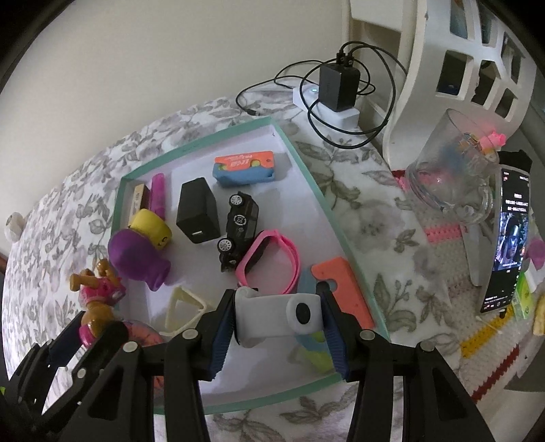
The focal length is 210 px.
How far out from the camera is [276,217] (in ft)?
0.667

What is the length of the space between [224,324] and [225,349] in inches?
0.47

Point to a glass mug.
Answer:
[450,170]

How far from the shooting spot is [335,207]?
20.6cm

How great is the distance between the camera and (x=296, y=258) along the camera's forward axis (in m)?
0.171

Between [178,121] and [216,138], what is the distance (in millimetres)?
164

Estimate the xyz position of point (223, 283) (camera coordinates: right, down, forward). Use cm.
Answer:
(-4.7, 3.9, 18.0)

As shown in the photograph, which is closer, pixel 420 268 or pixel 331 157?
pixel 420 268

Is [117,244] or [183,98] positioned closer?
[117,244]

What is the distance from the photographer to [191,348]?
6.9cm

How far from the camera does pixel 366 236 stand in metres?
0.189

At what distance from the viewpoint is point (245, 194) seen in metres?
0.184

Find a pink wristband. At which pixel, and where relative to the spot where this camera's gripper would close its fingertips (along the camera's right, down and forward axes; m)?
(273, 262), offset (-0.004, -0.017, 0.055)

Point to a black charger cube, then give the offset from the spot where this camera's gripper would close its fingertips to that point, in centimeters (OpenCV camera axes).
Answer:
(198,211), offset (-6.7, -6.0, 3.7)

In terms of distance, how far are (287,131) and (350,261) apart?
0.206 meters

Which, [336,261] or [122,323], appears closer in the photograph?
[122,323]

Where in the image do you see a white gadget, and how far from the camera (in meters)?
(273, 320), 0.087 meters

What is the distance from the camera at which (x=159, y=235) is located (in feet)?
0.584

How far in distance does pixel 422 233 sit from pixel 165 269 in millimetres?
259

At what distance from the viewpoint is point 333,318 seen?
89 millimetres

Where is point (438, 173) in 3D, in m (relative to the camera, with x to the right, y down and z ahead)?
(0.215, -0.088, 0.205)

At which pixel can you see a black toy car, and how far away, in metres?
(238, 228), 0.169 metres

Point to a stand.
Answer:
[475,255]
